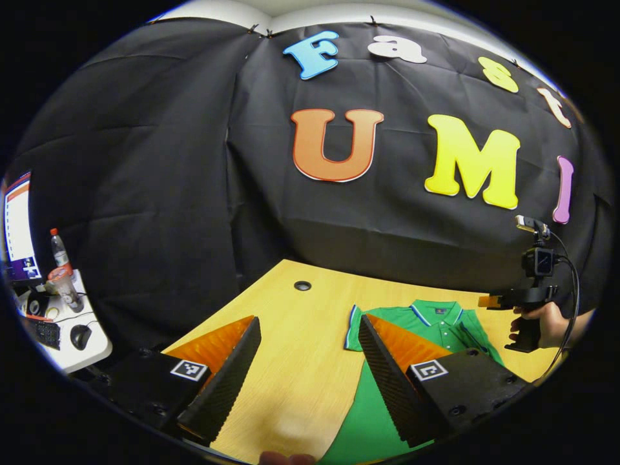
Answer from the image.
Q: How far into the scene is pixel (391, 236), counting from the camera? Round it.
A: Approximately 0.59m.
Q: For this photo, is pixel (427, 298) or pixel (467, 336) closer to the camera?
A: Closer: pixel (467, 336)
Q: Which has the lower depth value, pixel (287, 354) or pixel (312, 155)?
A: Pixel (287, 354) sits closer.
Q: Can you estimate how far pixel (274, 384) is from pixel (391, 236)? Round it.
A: That's roughly 0.53m.
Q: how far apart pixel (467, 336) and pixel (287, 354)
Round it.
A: Approximately 0.41m.
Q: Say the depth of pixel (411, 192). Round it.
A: 0.54m, roughly.
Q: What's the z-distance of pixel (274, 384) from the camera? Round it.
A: Maybe 0.24m.
